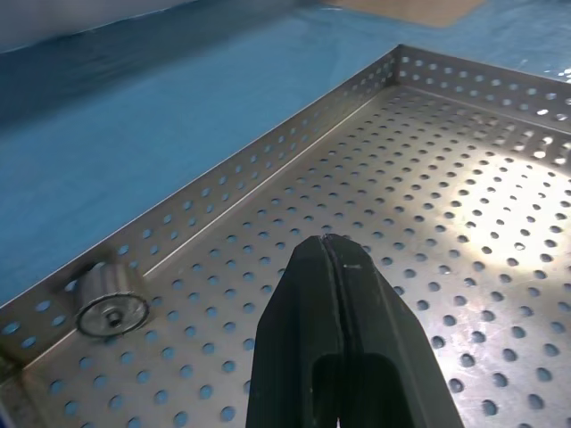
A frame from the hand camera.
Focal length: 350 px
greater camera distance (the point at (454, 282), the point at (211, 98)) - The point at (211, 98)
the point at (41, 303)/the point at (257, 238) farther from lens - The point at (257, 238)
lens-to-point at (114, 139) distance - 33 centimetres
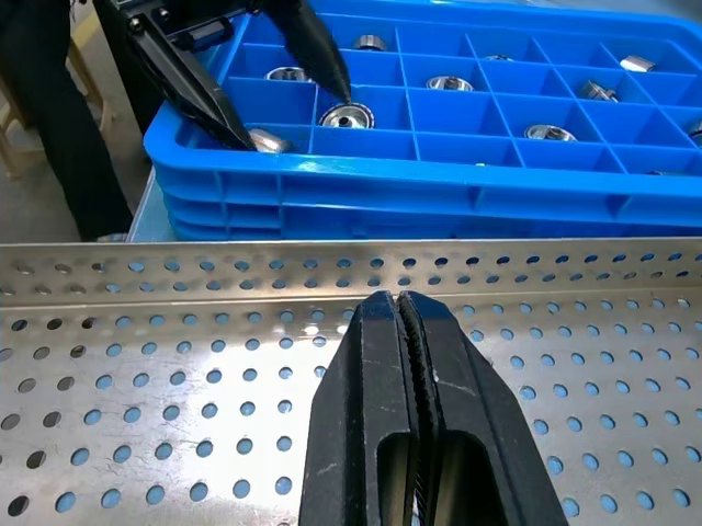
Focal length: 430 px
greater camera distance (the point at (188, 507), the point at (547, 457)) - The point at (547, 457)
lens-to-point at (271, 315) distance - 21 centimetres
